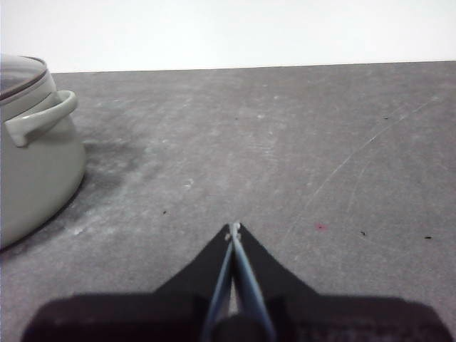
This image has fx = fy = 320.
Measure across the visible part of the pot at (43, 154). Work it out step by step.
True size ~ 17.5 cm
Edge pixels: (42, 61), (42, 223)
Apparent size = 223 - 61 = 162 px
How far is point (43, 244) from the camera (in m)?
0.315
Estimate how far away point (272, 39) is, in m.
0.729
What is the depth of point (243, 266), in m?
0.098
